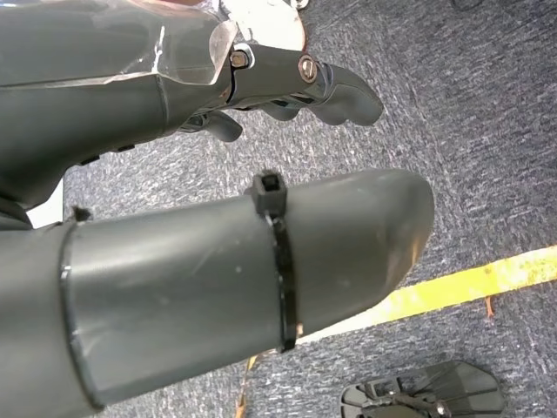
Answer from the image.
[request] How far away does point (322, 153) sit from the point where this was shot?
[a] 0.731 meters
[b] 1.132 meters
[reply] [a]
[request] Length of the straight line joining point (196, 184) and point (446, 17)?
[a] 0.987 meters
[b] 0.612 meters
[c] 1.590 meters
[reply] [b]
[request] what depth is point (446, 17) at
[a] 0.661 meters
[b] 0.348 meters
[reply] [a]
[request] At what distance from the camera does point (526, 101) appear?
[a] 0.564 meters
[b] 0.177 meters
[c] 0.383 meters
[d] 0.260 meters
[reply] [a]
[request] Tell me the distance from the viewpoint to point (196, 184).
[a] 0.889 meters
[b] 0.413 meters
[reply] [a]
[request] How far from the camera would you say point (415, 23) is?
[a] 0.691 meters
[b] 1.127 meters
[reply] [a]
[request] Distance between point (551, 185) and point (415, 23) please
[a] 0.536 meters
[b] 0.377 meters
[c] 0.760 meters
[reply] [b]
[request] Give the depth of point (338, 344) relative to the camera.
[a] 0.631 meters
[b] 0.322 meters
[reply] [a]
